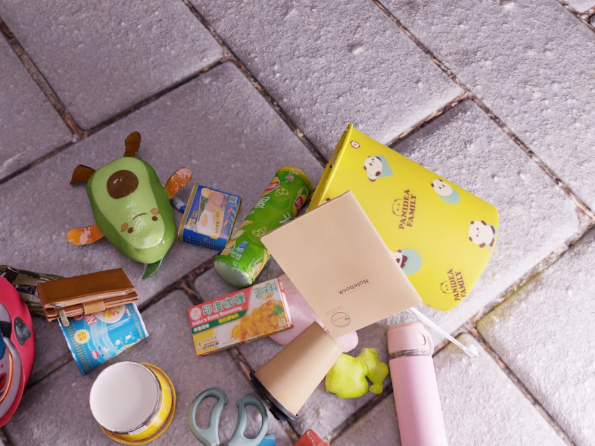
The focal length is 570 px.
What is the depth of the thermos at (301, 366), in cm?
83.3
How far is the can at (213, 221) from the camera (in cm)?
94.9
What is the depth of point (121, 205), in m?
0.889
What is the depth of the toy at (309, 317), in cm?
89.6
